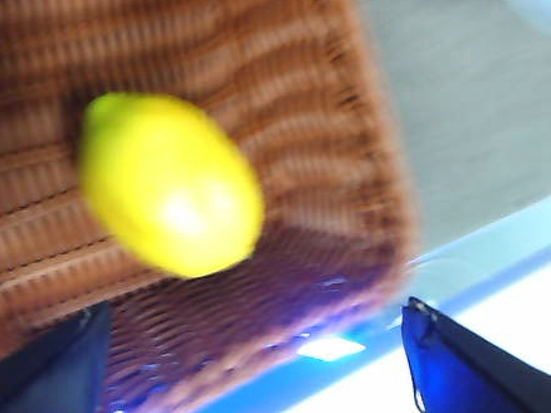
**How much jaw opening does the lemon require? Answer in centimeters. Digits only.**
5.6

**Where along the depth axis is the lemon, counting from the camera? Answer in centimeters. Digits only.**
20.5

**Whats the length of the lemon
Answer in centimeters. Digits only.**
8.3

